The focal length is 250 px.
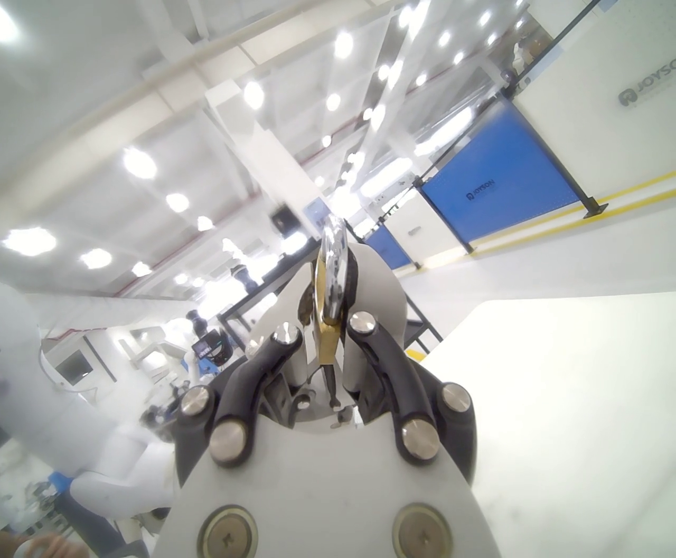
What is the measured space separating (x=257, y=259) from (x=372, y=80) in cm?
462.8

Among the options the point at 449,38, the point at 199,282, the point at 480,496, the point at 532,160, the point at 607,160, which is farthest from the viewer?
the point at 199,282

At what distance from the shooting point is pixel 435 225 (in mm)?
3414

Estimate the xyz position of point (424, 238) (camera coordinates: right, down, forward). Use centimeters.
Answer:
(128.1, -46.9, 374.3)

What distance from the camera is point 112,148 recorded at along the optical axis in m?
2.516

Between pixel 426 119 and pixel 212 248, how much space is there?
611.8 cm

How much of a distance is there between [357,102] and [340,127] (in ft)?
1.814

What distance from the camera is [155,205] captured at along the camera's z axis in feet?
13.241

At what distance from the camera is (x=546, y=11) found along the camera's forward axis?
3735 millimetres

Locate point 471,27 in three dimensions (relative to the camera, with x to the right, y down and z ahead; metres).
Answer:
(2.456, -4.483, 4.355)

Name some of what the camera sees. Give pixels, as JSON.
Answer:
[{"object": "brass padlock", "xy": [328, 341]}, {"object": "chrome shackle", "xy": [334, 258]}]

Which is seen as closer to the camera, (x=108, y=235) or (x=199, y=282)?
(x=108, y=235)

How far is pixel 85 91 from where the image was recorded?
7.925 ft

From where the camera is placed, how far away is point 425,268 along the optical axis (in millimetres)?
4192

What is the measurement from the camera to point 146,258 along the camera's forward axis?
4953mm

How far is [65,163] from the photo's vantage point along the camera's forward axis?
7.930 ft

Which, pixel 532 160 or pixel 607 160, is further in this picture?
pixel 532 160

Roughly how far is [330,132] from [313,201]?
7.461 ft
